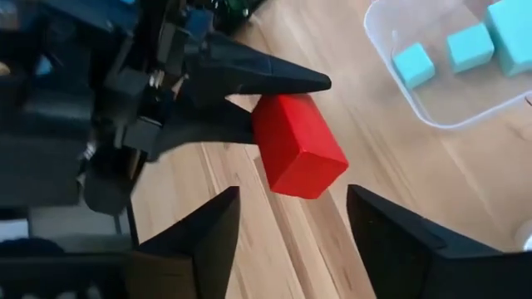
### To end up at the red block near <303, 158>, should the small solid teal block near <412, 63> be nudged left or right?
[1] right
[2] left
2

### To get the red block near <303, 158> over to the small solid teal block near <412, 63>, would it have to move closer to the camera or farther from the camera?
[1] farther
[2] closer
1

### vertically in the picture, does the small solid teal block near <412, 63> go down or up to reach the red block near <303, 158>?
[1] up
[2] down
2

